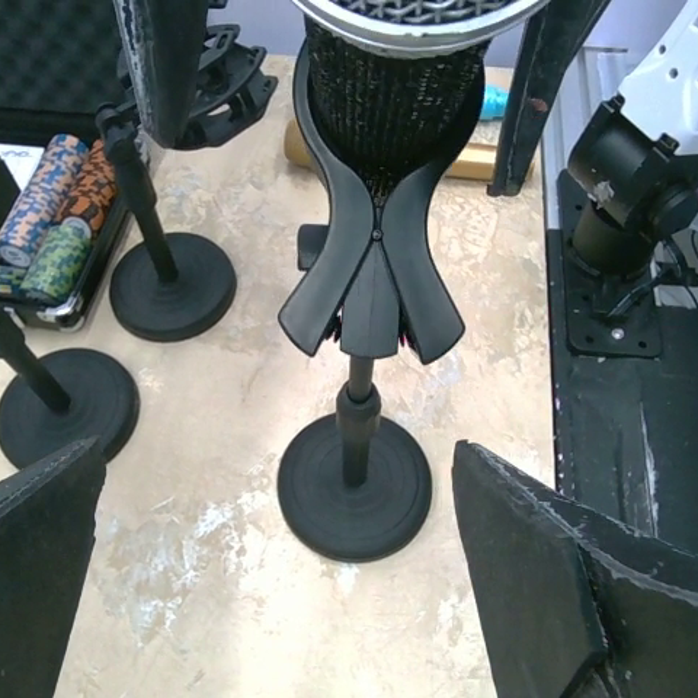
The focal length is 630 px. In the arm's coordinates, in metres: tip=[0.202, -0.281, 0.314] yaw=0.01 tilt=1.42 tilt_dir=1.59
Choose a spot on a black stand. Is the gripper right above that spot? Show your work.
Black stand: at (67, 403)
Where the gripper would land: (330, 646)
Error right in the picture: about -0.195 m
Error up in the picture: about 0.168 m
Picture right, in the arm's axes = (cos(yaw), sin(yaw)) = (cos(0.01), sin(0.01)) = (1.000, 0.010)
Picture up, in the arm's axes = (-sin(yaw), cos(yaw)) = (-0.010, 1.000)
Move = error right * picture right + error up * picture up = -0.195 * (1.000, 0.010) + 0.168 * (-0.010, 1.000) = (-0.197, 0.166) m
Goal = tip + move = (0.202, -0.281) + (-0.197, 0.166) = (0.005, -0.115) m
Length of the move = sqrt((-0.197)^2 + 0.166^2) = 0.258 m
Lined up (within 0.02 m)? 0.258 >= 0.02, so no
